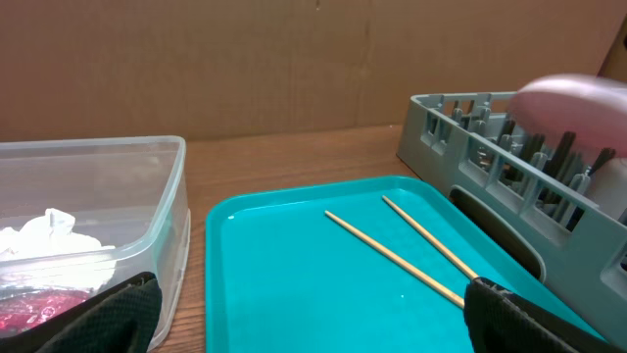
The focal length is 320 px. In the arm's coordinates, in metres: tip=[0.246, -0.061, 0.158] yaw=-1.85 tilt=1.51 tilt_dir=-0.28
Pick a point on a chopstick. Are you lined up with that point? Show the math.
Chopstick: pixel (368, 240)
Where the gripper would land, going straight down: below the picture
Gap right in the picture ~ 0.071 m
Gap up in the picture ~ 0.214 m
Picture right, in the arm's axes = (cos(yaw), sin(yaw)) = (cos(-1.85), sin(-1.85)) = (-0.276, -0.961)
Picture up, in the arm's axes = (-sin(yaw), cos(yaw)) = (0.961, -0.276)
Move = gap right * picture right + gap up * picture up = 0.071 * (-0.276, -0.961) + 0.214 * (0.961, -0.276) = (0.186, -0.127) m
New position = tip + move = (0.246, -0.061) + (0.186, -0.127) = (0.432, -0.188) m
Distance to move = sqrt(0.186**2 + (-0.127)**2) = 0.225 m
Lined up (within 0.02 m)? 0.225 >= 0.02, so no
